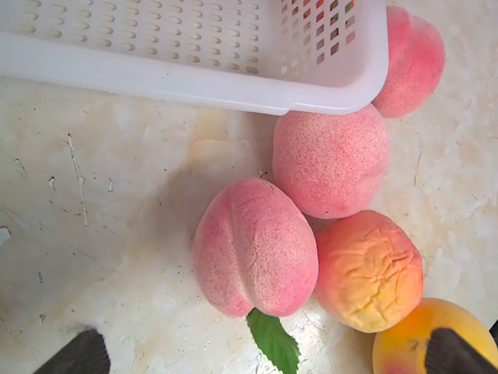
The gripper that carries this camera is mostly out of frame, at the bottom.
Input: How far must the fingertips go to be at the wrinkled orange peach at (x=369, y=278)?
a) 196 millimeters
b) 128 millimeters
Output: b)
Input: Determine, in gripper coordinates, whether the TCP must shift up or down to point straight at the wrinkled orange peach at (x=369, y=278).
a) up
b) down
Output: b)
